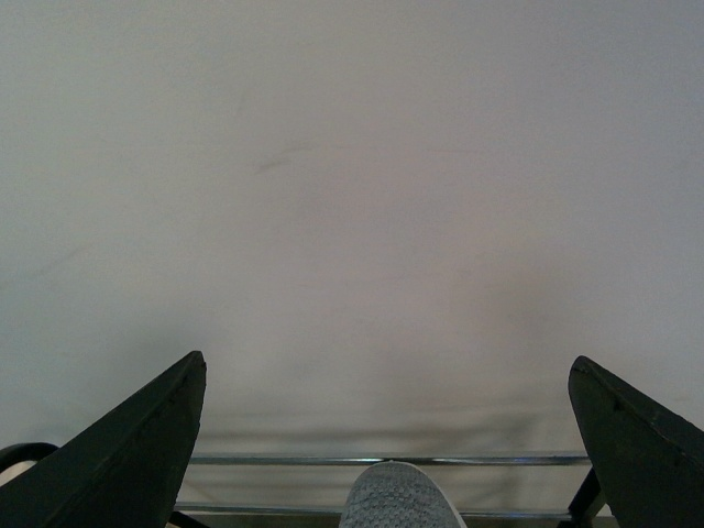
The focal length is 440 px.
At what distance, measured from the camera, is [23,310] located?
1.002 feet

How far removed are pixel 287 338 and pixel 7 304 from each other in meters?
0.20

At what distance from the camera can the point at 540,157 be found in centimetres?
19.5

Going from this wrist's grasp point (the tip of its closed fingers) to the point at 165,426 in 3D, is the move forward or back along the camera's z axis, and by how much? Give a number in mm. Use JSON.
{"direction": "back", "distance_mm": 20}

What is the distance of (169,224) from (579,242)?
0.22m

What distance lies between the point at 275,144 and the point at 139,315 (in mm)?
173

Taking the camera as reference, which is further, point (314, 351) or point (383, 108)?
point (314, 351)

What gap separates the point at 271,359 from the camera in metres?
0.33

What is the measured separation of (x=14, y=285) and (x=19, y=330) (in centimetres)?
6.0

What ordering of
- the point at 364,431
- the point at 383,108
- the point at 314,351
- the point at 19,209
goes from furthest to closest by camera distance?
the point at 364,431, the point at 314,351, the point at 19,209, the point at 383,108

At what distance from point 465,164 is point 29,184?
0.22 m

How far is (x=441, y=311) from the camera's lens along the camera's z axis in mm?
274

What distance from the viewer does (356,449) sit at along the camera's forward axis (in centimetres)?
42.8

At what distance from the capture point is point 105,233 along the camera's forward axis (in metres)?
0.24

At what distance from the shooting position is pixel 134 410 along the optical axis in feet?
0.25

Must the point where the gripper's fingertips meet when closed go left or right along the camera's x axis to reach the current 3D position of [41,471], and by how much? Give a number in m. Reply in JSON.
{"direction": "left", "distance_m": 0.053}

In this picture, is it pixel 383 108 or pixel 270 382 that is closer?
pixel 383 108

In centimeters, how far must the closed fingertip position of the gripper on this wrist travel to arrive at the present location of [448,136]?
12.6

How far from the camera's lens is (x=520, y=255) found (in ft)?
0.78

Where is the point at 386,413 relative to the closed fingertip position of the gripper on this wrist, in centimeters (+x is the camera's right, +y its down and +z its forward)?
(2.2, 10.0, 27.2)

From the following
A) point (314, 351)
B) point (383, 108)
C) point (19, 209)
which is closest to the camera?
point (383, 108)

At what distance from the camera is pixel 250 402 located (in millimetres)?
378

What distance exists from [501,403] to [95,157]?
323 mm

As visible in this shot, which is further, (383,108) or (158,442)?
(383,108)

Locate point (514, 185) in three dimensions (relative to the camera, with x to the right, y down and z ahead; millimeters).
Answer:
(77, -40, 206)

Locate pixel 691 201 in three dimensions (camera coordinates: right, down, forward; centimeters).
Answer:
(16.3, -3.2, 20.8)

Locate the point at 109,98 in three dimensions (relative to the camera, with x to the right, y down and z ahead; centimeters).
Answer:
(-10.5, -7.4, 18.8)
